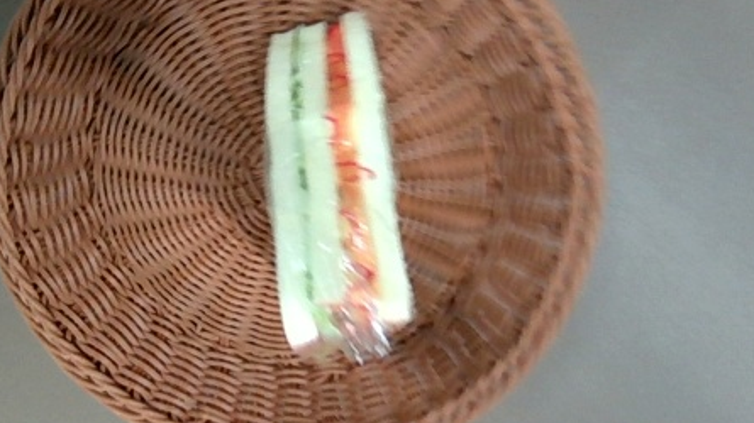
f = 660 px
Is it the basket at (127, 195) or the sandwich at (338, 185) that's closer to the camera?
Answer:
sandwich
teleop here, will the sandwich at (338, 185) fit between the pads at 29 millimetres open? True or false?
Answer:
false
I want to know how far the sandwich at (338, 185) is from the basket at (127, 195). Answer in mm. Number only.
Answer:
145
